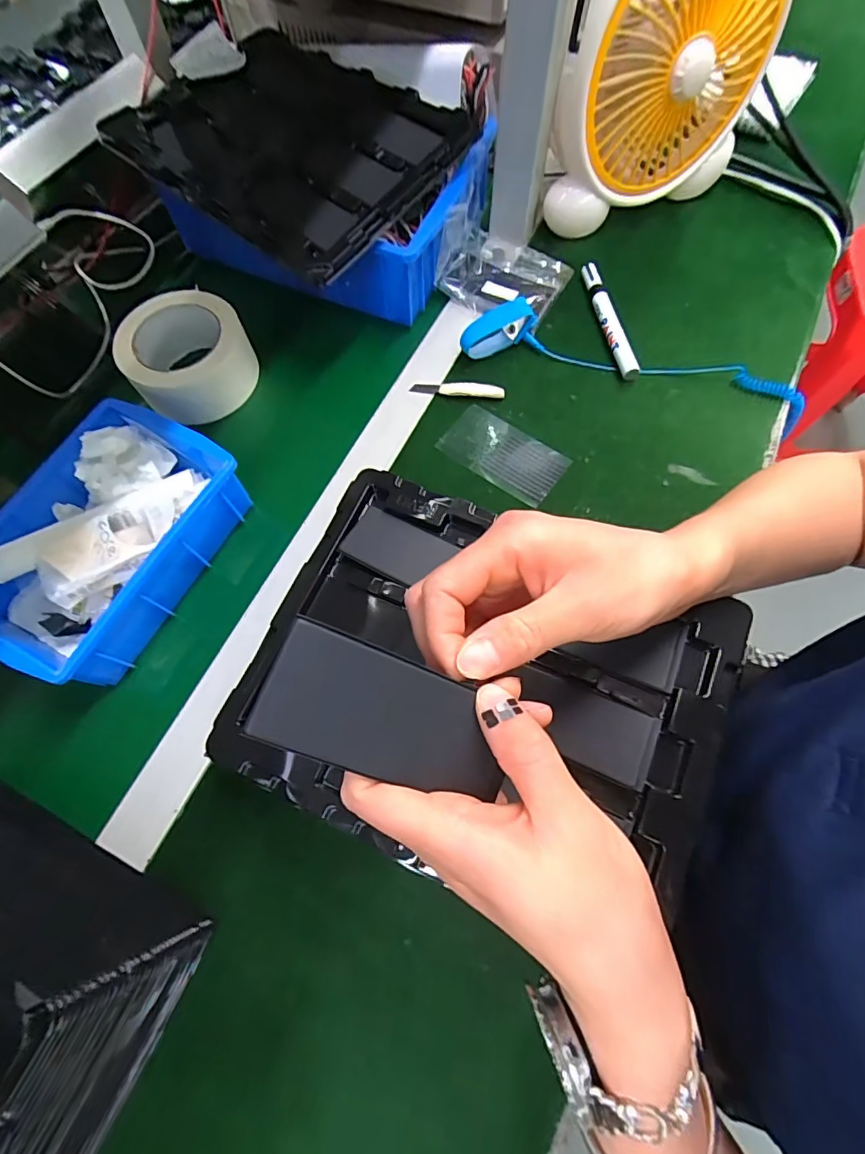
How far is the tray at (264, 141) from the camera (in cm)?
45.1
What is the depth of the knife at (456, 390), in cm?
46.8
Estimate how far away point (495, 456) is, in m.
0.443
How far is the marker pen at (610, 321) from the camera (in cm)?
48.5
